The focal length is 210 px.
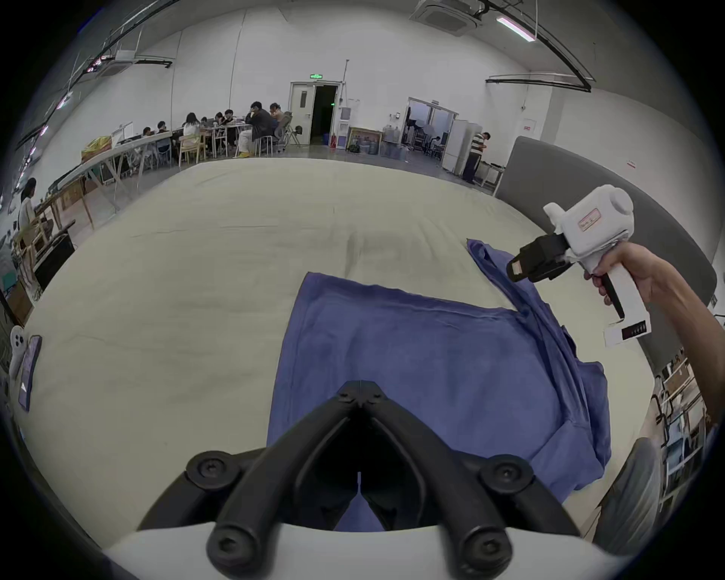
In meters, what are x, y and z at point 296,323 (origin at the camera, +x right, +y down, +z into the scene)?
(-0.073, 0.036, 0.230)

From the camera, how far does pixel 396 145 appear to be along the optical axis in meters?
5.239

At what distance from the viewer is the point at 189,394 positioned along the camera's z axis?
144mm

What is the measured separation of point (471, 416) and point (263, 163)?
1.152 meters

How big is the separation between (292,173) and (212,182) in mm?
310

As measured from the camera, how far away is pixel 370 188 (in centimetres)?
66.7

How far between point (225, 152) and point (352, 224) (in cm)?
556.7

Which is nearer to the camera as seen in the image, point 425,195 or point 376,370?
point 376,370

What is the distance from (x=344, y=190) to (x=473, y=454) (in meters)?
0.675

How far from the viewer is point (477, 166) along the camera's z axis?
4.926 m

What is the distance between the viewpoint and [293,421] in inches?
6.05

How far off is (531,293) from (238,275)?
0.490 m

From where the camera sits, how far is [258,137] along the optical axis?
329.7cm

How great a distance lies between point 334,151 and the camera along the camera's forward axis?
200.12 inches

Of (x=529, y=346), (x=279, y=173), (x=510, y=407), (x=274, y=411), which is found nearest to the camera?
(x=274, y=411)

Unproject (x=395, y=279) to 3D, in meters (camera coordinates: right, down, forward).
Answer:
(0.050, -0.017, 0.318)

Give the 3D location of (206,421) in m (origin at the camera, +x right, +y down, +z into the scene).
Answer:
(-0.137, 0.115, 0.132)

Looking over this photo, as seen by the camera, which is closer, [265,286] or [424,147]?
[265,286]

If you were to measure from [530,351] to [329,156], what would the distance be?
5381 millimetres

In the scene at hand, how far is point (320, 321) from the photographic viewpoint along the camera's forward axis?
0.238 meters

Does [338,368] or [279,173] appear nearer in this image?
[338,368]

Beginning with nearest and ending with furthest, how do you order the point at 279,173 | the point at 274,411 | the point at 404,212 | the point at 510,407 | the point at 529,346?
the point at 274,411, the point at 510,407, the point at 529,346, the point at 404,212, the point at 279,173

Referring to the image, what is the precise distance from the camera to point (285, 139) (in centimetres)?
450.4
